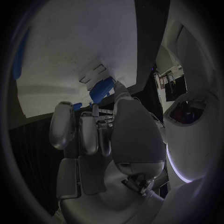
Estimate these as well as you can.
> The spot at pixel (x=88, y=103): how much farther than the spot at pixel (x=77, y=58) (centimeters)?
Approx. 29.9 centimeters
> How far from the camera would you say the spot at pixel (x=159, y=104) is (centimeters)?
Approx. 113.2 centimeters
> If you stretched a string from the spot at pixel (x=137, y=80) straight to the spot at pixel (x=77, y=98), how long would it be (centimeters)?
Approx. 27.1 centimeters
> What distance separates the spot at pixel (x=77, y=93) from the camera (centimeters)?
Approx. 16.5 centimeters
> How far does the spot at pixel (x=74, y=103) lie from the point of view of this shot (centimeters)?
Approx. 26.0 centimeters
